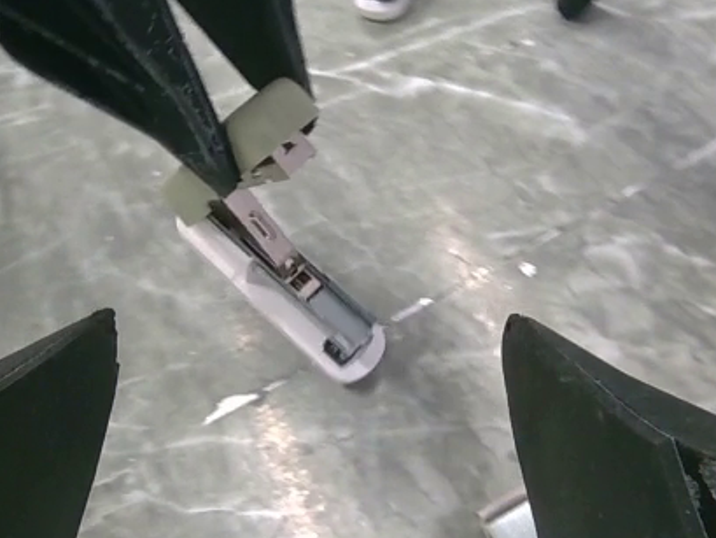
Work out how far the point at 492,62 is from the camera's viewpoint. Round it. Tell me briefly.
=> The camera sees the point at 492,62 at a depth of 0.35 meters.
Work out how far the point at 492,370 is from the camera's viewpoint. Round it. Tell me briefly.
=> The camera sees the point at 492,370 at a depth of 0.28 meters.
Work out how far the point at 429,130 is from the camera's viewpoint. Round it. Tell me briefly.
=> The camera sees the point at 429,130 at a depth of 0.34 meters.
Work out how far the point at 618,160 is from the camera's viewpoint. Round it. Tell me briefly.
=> The camera sees the point at 618,160 at a depth of 0.30 meters.
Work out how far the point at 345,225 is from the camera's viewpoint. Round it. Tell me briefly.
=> The camera sees the point at 345,225 at a depth of 0.33 meters.
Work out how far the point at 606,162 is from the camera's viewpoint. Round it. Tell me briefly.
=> The camera sees the point at 606,162 at a depth of 0.30 meters.
